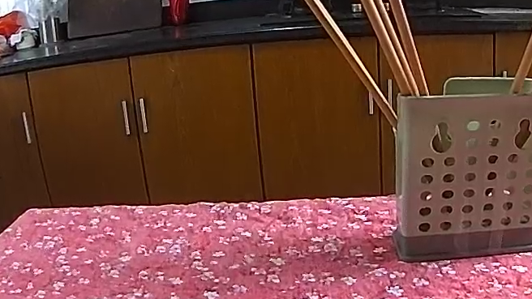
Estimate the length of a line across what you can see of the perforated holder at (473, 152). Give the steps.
Actual size ≈ 15.6 cm
Opposite edges: (475, 255), (478, 78)
Size in the image = √((478 − 475)² + (255 − 78)²) = 177 px
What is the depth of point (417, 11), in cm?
161.0
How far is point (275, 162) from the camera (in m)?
1.575
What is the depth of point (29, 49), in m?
1.773
